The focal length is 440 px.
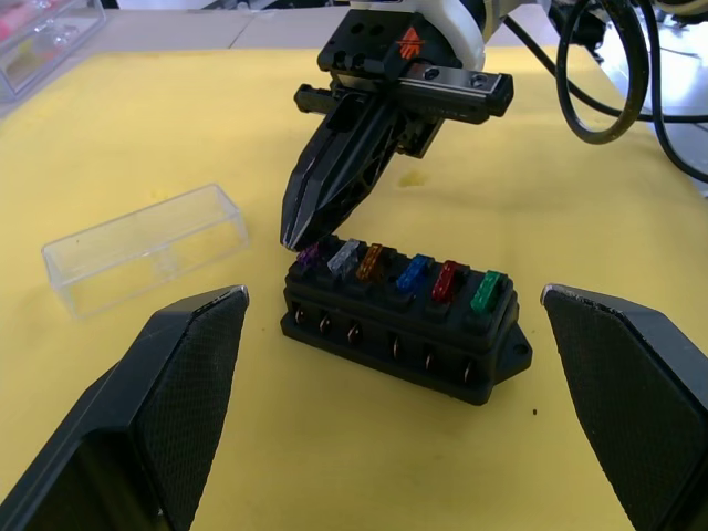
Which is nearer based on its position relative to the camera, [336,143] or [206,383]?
[206,383]

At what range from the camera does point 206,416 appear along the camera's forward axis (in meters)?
0.08

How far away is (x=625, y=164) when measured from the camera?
27.7 cm

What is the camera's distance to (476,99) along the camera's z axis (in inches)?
6.31

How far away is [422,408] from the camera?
0.16m

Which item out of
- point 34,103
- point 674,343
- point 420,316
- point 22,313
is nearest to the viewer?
point 674,343

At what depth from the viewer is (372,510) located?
0.441ft

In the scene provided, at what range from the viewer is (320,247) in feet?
0.60

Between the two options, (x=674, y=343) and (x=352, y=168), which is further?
(x=352, y=168)

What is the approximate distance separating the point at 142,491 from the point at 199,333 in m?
0.03

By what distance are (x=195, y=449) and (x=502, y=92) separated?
0.15 metres

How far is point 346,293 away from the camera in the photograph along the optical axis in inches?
6.54

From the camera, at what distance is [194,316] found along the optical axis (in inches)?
3.04

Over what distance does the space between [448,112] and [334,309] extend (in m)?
0.09

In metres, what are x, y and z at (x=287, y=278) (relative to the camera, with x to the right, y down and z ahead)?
(-0.026, 0.006, 0.174)

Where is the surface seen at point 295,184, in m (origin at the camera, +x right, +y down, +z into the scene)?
(-0.023, -0.033, 0.181)

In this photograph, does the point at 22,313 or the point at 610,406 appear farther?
the point at 22,313

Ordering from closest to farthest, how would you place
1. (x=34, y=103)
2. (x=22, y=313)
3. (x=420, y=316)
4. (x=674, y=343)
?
(x=674, y=343) < (x=420, y=316) < (x=22, y=313) < (x=34, y=103)

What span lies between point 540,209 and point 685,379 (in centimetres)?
19.8

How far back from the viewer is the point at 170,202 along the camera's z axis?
24.7 cm

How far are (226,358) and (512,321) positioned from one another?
11.8 cm

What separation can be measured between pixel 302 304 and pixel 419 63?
109mm

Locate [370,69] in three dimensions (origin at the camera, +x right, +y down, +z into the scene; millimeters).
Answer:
(7, -77, 172)
